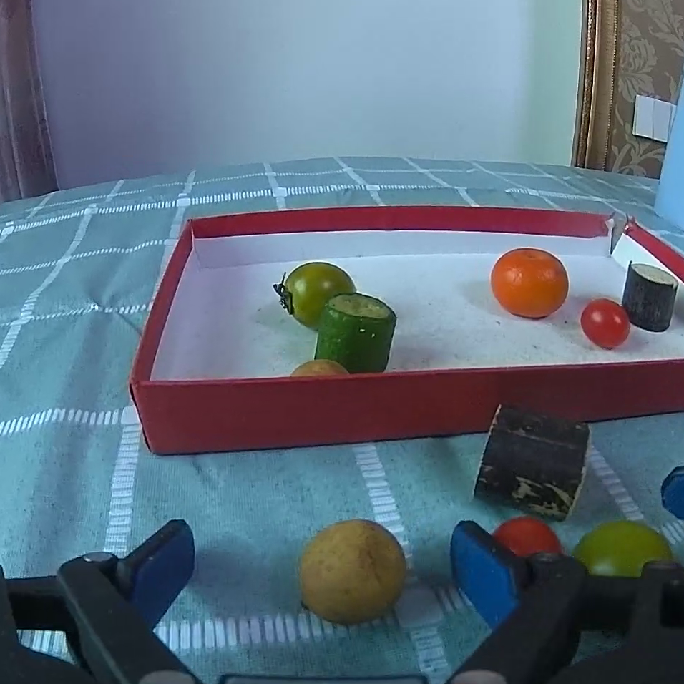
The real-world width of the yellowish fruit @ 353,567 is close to 0.029 metres.
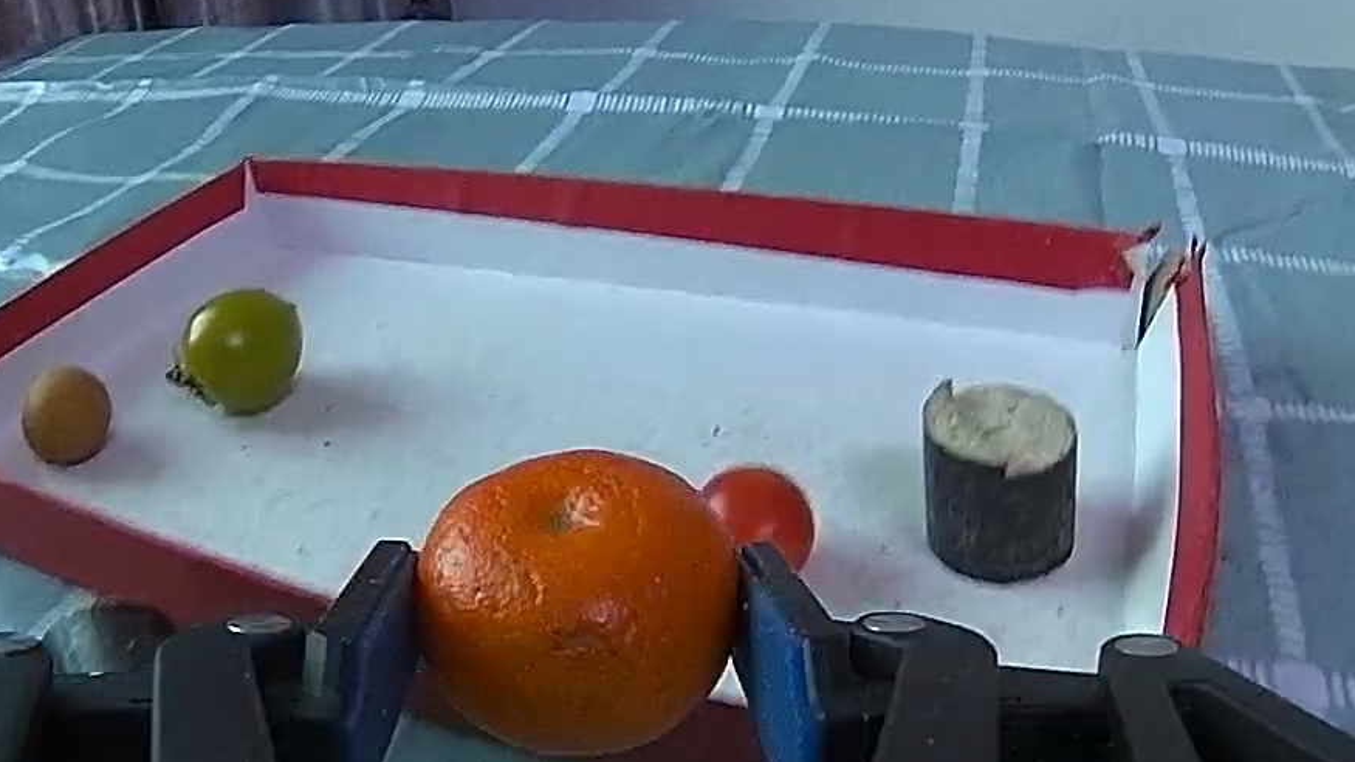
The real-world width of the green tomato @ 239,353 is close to 0.034 metres.
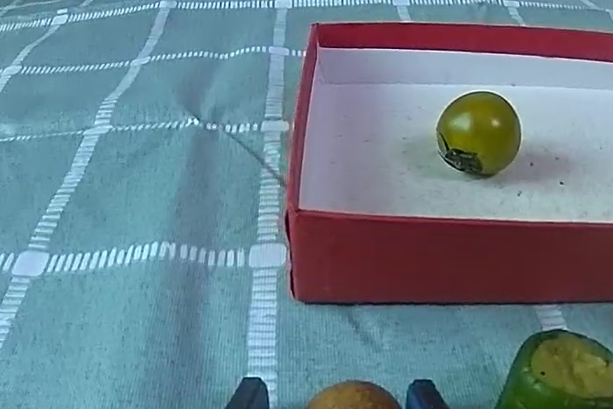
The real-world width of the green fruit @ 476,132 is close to 0.035 metres.
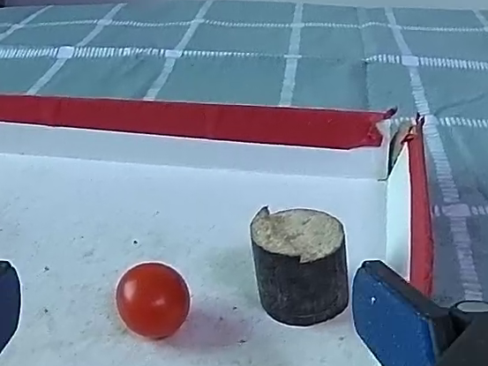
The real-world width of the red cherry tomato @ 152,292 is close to 0.026 metres.
